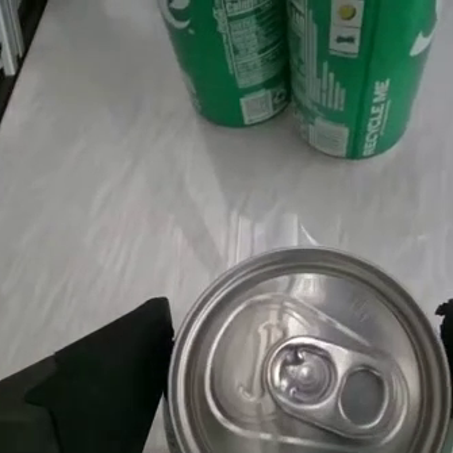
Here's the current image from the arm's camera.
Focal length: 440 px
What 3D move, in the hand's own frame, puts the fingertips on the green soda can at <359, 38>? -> 24 millimetres right, 69 millimetres up, 90 millimetres forward
